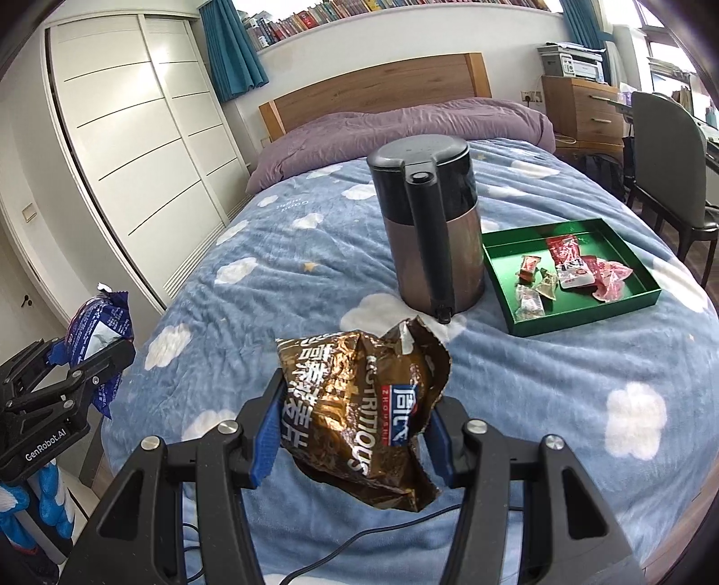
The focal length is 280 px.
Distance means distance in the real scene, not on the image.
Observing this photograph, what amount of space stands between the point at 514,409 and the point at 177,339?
69.4 centimetres

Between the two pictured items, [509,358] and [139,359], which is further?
[139,359]

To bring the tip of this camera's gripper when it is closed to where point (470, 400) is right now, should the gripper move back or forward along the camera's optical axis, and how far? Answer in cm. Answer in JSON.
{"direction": "forward", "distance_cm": 15.3}

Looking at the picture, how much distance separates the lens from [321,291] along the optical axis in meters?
0.510

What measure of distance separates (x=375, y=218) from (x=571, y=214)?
479 millimetres

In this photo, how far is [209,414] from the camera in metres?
0.385

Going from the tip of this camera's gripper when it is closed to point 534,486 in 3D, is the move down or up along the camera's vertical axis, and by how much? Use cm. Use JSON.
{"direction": "down", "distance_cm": 1.8}

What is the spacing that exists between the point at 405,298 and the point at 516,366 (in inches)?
8.10

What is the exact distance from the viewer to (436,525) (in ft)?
0.636

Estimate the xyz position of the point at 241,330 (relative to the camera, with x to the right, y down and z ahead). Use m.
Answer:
(-0.214, 0.056, 0.512)

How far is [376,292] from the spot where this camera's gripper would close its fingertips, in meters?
0.341

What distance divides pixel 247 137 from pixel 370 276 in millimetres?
1935

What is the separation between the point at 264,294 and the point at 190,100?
1.653 m

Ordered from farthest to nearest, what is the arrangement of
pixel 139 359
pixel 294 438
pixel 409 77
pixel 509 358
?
pixel 409 77 → pixel 139 359 → pixel 509 358 → pixel 294 438

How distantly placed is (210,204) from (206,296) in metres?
1.048

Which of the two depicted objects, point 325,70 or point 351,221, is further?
point 325,70

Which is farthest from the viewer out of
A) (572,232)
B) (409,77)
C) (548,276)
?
(409,77)

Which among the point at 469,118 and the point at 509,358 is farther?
the point at 469,118

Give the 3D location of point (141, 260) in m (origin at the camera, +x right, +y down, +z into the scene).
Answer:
(-0.921, -0.180, 0.951)

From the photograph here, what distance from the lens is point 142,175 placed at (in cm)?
93.4

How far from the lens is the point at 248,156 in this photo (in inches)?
72.26

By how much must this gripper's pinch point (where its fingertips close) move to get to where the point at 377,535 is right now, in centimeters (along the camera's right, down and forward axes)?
(2.5, 19.6, 7.3)

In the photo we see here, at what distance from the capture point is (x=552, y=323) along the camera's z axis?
296 mm

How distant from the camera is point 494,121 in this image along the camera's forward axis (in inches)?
37.49

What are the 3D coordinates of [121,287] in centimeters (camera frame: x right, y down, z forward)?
(-106.2, -6.5, 95.4)

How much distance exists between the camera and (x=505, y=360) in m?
0.296

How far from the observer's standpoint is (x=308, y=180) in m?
1.139
